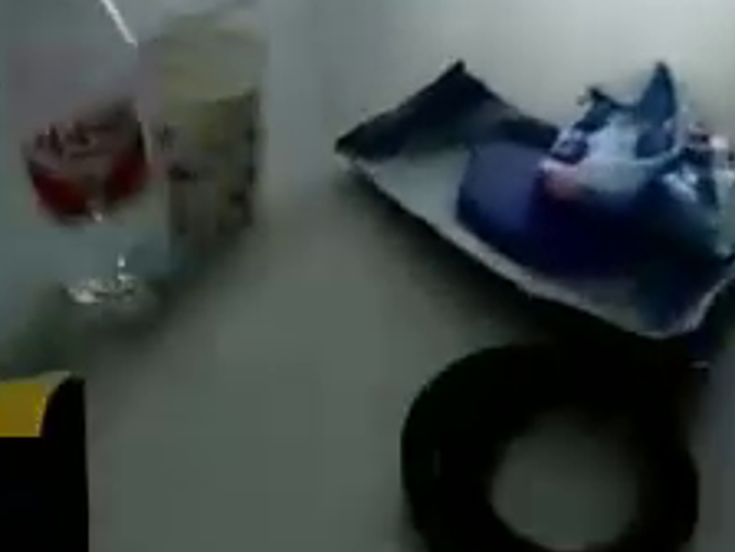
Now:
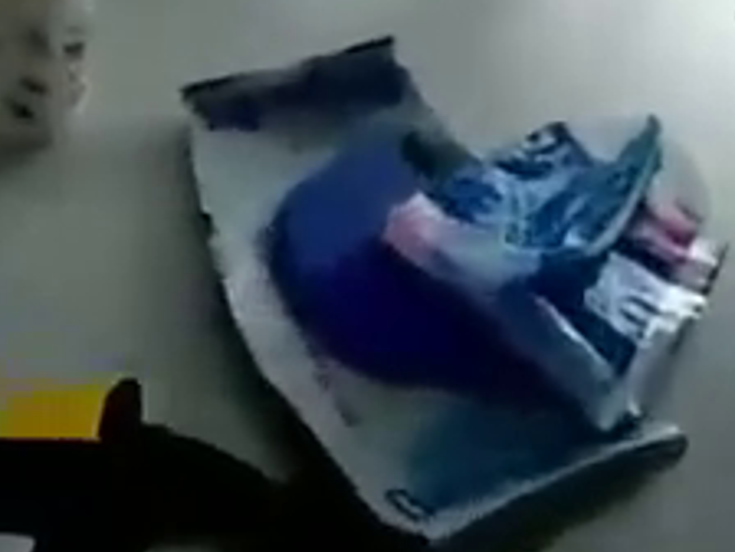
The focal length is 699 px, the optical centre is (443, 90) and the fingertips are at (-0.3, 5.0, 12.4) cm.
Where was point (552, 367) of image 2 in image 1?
[682, 232]
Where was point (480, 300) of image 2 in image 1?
[624, 208]
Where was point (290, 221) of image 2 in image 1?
[475, 205]
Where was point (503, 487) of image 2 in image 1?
[700, 297]
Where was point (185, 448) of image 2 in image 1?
[507, 350]
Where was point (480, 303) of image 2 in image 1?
[625, 210]
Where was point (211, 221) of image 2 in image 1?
[426, 221]
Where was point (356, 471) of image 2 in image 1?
[618, 320]
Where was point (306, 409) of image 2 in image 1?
[570, 301]
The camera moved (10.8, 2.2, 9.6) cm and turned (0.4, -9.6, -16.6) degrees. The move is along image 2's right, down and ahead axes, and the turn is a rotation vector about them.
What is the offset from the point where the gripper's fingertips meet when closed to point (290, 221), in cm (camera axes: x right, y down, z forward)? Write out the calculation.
In image 1: (475, 205)
Lens distortion: small
Corrected for the turn = (475, 205) rotated by (-0.4, 9.6, 16.6) degrees = (557, 234)
Parallax in x = 557 - 290 = 267 px
Pixels from centre = 557 - 443 = 114 px
Depth = (focal length × move right - pixels from centre × move ahead) / parallax = (699 × 10.8 - 114 × 9.6) / 267 = (7549.2 - 1094.4) / 267 = 6454.8 / 267 = 24.2 cm
Right of the camera ≈ -5.5 cm
Down from the camera ≈ 4.7 cm
Offset = (right, down, depth) - fingertips = (-5.5, 4.7, 24.2) - (-0.3, 5.0, 12.4) = (-5.2, -0.3, 11.8) cm
Would the fingertips close on that exact spot? no
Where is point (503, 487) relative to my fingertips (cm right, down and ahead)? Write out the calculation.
In image 1: (700, 297)
Lens distortion: too large to triangulate
Depth by eye ≈ 16.1 cm
Right of the camera ≈ 1.6 cm
Down from the camera ≈ 10.4 cm
Offset = (right, down, depth) - fingertips = (1.6, 10.4, 16.1) - (-0.3, 5.0, 12.4) = (1.9, 5.4, 3.7) cm
Would the fingertips close on that exact spot? no
